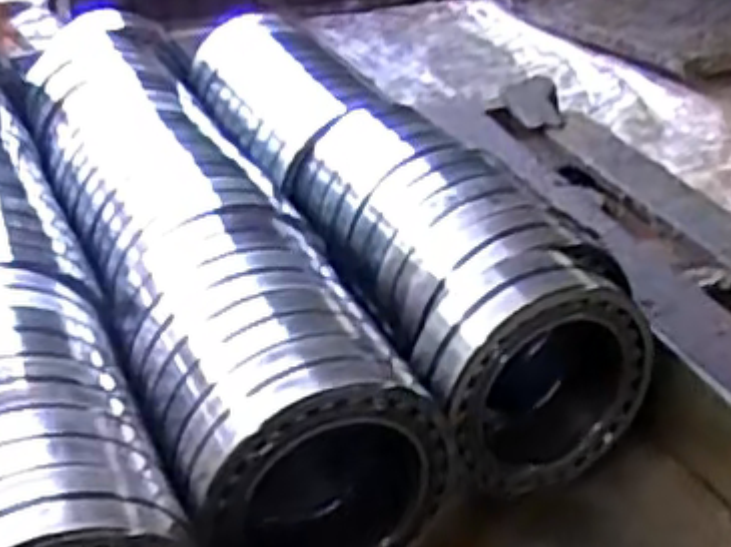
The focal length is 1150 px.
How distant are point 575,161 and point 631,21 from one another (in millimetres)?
1199

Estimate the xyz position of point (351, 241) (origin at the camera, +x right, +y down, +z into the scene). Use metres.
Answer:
(-0.014, -0.032, 1.144)

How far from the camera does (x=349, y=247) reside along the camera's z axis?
1145 mm

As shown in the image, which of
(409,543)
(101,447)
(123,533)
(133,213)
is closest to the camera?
(123,533)

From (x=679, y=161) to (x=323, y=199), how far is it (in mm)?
845

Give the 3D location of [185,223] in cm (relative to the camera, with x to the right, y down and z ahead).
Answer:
(-15.7, -4.4, 100.6)

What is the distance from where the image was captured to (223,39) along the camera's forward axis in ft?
4.884

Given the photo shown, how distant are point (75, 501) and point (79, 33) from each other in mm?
1009

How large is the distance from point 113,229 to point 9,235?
0.157 m

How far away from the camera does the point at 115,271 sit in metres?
1.086

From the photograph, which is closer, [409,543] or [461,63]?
[409,543]

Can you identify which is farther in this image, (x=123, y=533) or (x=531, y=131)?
(x=531, y=131)

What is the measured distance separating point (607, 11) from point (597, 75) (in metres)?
0.592

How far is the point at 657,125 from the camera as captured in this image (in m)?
1.958

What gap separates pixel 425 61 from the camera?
7.454 feet

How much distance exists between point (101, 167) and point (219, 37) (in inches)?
13.31

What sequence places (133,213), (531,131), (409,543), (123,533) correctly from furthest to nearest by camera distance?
(531,131), (133,213), (409,543), (123,533)

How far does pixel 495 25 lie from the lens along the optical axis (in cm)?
242.6

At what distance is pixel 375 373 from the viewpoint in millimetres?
837

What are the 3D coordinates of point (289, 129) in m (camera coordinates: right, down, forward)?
(-0.088, -0.167, 1.326)

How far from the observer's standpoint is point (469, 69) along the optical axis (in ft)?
7.278

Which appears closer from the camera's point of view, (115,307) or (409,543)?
(409,543)

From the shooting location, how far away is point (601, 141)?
1.628 m
